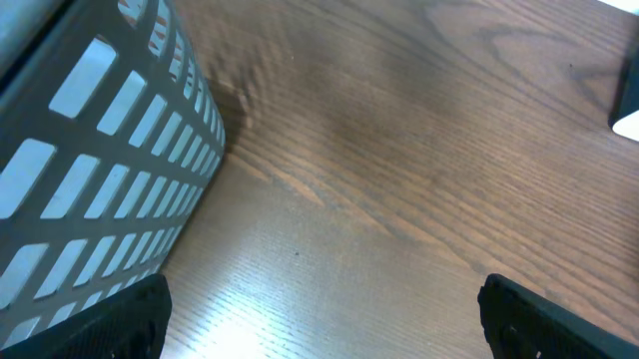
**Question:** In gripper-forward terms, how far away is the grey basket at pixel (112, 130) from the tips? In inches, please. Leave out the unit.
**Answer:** 1.9

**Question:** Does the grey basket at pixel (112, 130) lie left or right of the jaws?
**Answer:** left

